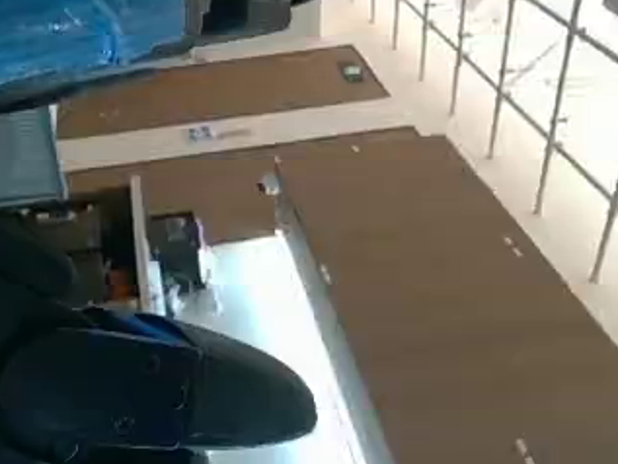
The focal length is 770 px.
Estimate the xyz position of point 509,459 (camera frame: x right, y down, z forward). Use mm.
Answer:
(615, 705, 2468)

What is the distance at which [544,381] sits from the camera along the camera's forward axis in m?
2.738

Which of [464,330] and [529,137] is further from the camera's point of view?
[529,137]

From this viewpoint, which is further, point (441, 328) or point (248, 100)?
point (248, 100)

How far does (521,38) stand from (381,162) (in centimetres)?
105.5

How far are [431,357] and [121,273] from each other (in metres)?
1.144

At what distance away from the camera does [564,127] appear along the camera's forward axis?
385.0cm

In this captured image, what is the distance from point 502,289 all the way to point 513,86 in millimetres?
1469

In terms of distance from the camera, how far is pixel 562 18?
147.06 inches

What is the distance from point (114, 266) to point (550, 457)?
1586 mm

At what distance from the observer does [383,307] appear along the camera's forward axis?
295.7cm

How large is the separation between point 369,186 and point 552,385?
1245 mm

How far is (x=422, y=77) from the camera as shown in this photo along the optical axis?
188.31 inches

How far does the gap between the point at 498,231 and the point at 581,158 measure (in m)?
0.672

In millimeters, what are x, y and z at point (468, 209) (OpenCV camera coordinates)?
(692, -99, 3480)

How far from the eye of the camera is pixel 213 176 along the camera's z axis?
146.84 inches

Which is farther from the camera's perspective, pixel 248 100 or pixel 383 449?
pixel 248 100

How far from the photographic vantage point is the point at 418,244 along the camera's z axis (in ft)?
10.722

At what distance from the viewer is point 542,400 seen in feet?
8.749

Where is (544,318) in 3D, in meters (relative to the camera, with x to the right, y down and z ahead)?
(0.869, 0.323, 2.983)

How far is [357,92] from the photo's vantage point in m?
4.502
